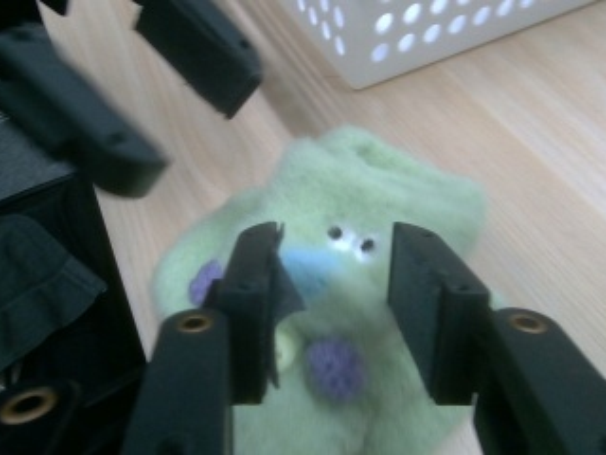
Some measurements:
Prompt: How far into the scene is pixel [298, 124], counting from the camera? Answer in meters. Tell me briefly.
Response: Pixel [298, 124] is at a depth of 0.211 m.

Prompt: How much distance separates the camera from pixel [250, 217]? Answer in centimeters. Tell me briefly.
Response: Looking through the camera, pixel [250, 217] is about 13.0 cm away.

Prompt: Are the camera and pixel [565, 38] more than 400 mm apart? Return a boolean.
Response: False

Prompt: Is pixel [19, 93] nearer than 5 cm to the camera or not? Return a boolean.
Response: False

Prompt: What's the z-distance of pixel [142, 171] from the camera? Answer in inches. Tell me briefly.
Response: From the lens, pixel [142, 171] is about 3.7 in away.

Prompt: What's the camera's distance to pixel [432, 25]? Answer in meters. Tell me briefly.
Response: The range from the camera to pixel [432, 25] is 0.202 m.

